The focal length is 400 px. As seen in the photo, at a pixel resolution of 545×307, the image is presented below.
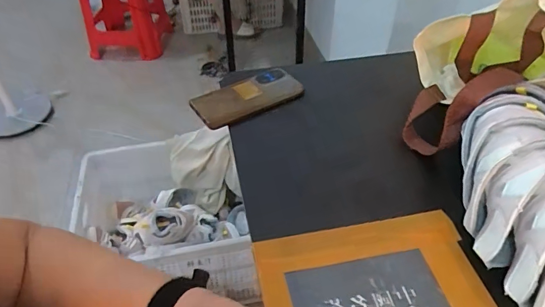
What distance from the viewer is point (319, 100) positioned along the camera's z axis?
63.2cm

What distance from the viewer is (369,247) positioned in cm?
42.4

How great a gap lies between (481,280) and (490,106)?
0.607 feet

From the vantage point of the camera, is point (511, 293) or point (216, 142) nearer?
point (511, 293)

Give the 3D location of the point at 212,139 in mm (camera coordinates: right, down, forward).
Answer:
(-175, -40, 1164)

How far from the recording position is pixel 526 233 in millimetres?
361

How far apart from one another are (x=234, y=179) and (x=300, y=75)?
0.66m

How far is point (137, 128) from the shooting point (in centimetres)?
172.9

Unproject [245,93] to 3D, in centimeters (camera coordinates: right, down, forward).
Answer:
(-4.1, -9.1, 61.4)

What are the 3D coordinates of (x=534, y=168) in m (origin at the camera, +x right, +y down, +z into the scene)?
(0.235, 0.014, 0.366)

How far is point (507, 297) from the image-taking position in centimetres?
37.7

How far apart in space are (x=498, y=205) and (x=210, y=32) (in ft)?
6.47

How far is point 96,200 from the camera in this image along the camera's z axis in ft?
4.07

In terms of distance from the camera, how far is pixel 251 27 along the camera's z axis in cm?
219.5

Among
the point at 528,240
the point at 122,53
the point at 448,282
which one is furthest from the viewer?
the point at 122,53

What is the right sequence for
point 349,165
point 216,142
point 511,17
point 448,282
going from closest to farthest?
point 448,282 < point 349,165 < point 511,17 < point 216,142

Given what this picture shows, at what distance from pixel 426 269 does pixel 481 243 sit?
0.189 feet

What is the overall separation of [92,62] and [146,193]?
1116 mm

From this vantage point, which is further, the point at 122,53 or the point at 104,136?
the point at 122,53

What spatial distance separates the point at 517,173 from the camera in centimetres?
37.8

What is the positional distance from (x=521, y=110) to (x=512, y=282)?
6.86 inches

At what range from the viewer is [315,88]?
2.094 feet
